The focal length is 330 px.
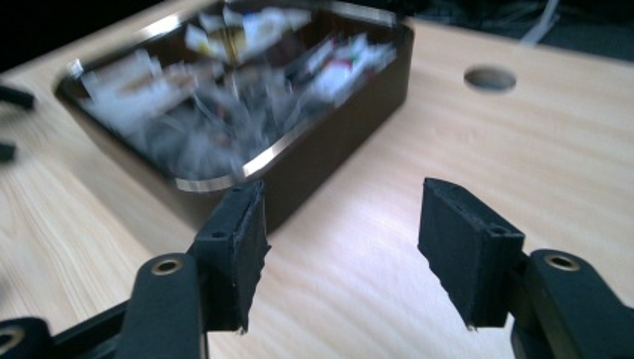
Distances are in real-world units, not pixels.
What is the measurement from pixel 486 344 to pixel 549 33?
1926mm

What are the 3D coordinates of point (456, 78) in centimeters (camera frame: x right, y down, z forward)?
(14.6, -10.5, 33.7)

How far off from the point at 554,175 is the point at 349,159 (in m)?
0.156

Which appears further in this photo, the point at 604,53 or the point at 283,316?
the point at 604,53

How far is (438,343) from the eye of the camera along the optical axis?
0.585 ft

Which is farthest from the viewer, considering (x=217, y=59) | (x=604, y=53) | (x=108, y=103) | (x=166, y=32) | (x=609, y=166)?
(x=604, y=53)

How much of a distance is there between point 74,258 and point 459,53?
0.419 m

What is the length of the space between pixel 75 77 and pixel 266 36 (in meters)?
0.186

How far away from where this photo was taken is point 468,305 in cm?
7.4

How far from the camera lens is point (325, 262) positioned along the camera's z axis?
217 mm

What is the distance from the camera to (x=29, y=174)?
309mm

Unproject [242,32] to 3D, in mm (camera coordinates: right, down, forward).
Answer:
(-78, -155, 342)

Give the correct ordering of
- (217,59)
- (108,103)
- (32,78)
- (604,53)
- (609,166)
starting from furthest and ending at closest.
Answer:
(604,53) > (32,78) > (217,59) > (108,103) > (609,166)

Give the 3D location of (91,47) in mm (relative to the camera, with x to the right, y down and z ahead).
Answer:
(-338, -199, 486)

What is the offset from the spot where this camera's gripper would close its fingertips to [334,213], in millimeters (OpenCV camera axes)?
(4, 19, 130)

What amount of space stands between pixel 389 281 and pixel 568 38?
1909 millimetres

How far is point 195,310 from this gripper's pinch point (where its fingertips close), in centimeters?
6.7

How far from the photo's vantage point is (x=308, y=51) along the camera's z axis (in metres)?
0.369

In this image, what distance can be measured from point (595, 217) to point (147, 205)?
0.331 meters

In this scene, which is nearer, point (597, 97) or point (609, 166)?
point (609, 166)

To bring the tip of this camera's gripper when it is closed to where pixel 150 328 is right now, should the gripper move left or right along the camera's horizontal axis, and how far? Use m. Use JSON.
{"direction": "left", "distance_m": 0.035}

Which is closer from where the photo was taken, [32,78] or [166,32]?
[166,32]

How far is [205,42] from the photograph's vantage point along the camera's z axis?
34.7 cm

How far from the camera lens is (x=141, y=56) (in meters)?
0.332

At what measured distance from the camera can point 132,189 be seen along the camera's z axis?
281mm

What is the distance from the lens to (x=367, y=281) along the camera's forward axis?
0.674 feet

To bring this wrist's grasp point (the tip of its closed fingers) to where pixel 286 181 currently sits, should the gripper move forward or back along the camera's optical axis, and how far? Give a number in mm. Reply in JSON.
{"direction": "forward", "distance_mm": 102}
